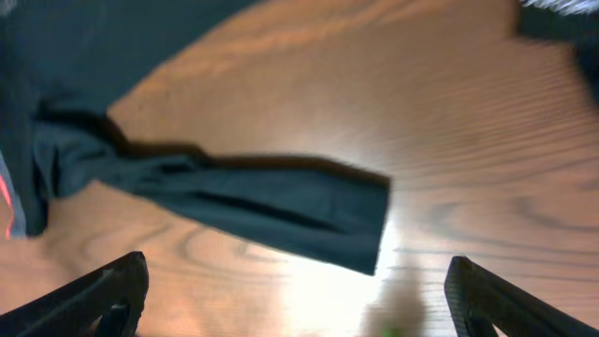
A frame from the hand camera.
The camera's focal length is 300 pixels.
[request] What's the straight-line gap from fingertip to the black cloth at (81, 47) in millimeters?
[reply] Around 445 millimetres
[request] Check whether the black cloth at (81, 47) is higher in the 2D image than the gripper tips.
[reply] Yes
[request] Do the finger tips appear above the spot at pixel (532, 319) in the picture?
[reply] Yes
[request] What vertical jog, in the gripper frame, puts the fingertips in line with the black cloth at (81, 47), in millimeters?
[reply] Up by 51 millimetres
